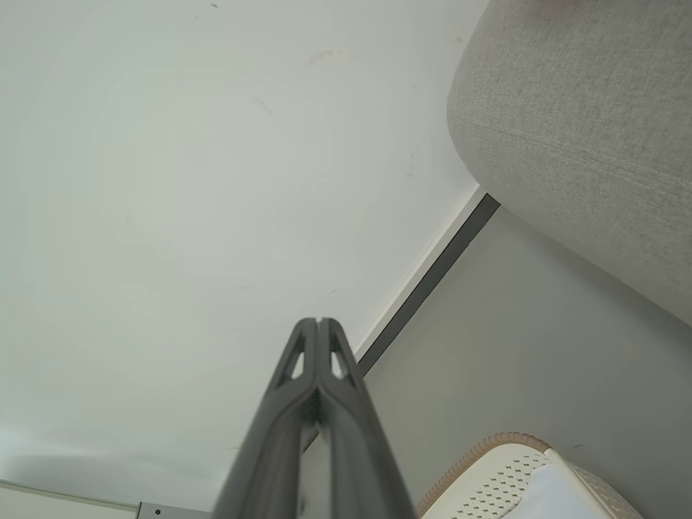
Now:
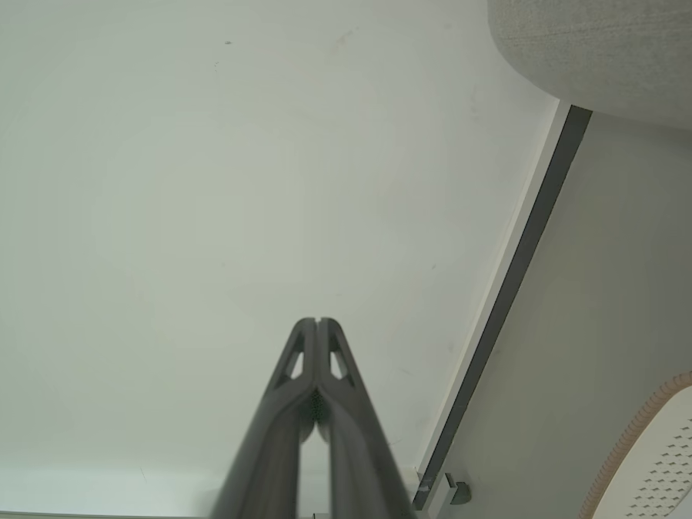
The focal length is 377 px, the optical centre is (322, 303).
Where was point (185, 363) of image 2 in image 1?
[47, 306]
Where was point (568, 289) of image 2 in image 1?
[437, 345]
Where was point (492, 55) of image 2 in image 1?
[439, 127]
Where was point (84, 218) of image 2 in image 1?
out of view
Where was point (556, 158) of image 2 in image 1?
[461, 233]
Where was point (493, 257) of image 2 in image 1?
[387, 299]
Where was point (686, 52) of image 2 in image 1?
[577, 181]
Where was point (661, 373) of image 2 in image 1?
[487, 432]
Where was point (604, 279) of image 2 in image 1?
[466, 344]
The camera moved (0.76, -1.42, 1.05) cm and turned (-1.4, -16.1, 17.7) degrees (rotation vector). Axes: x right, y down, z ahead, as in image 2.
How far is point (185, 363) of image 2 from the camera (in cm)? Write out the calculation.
Same point in image 1: (47, 306)
Lens distortion: small
Without the rotation = (47, 306) rotated by (1.4, 16.1, -17.7) degrees = (194, 354)
Disparity in x = 194 - 185 = 9 px, too small to triangulate
Depth by eye ≈ 85.0 cm
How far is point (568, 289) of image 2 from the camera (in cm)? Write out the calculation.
Same point in image 1: (437, 345)
Lens distortion: small
Without the rotation = (437, 345) rotated by (1.4, 16.1, -17.7) degrees = (573, 281)
Disparity in y = 281 - 289 = -8 px, too small to triangulate
Depth by eye ≈ 65.9 cm
